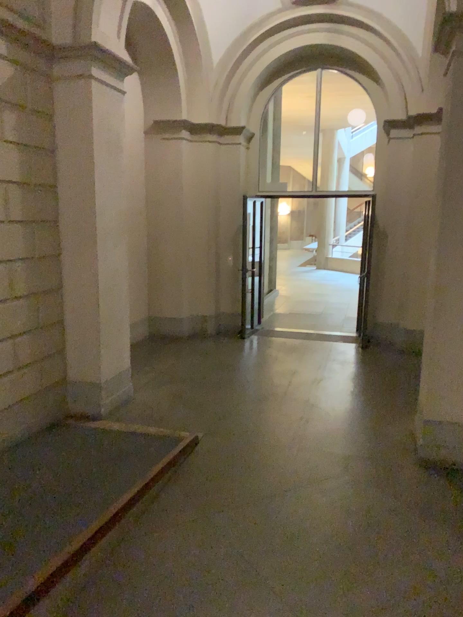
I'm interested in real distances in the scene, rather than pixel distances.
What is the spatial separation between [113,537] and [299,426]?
2029 mm

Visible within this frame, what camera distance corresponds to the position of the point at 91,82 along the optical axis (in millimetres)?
4129

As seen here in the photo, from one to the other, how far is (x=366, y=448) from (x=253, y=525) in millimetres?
1380

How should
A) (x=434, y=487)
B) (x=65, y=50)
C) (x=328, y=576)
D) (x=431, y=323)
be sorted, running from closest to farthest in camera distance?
(x=328, y=576), (x=434, y=487), (x=431, y=323), (x=65, y=50)

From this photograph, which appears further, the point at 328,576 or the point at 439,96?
the point at 439,96

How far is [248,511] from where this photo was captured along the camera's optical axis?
316 cm

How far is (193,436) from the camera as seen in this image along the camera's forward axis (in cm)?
408

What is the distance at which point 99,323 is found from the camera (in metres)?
4.41

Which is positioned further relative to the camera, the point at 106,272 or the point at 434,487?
the point at 106,272

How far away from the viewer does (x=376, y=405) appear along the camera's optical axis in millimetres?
4922

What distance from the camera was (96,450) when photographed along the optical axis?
377 cm

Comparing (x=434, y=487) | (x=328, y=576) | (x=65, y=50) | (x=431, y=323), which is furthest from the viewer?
(x=65, y=50)

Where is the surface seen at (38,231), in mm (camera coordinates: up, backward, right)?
(596, -4062, -1535)

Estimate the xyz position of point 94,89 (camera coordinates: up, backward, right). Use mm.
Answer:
(1758, -4145, -1118)

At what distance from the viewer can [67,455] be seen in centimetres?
366

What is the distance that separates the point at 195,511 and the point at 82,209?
258 cm

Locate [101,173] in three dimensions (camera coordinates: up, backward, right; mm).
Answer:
(1109, -4273, -1092)

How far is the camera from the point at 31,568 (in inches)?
92.7

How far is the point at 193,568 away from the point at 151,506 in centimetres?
61

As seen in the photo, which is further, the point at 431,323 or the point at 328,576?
the point at 431,323

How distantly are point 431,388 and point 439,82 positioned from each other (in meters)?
2.29

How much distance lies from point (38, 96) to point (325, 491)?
359cm

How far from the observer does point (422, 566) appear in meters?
2.68
